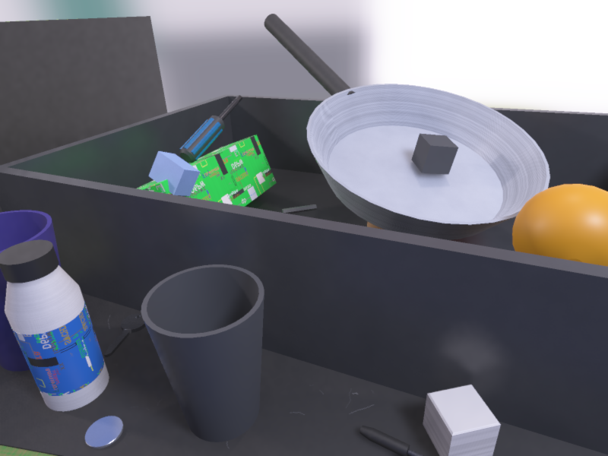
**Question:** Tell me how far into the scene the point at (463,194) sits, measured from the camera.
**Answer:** roughly 43.7 centimetres

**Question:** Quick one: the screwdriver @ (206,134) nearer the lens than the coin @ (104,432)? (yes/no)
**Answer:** no

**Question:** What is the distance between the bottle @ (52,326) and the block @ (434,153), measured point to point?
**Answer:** roughly 36.1 centimetres

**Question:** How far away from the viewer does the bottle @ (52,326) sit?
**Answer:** roughly 26.5 centimetres

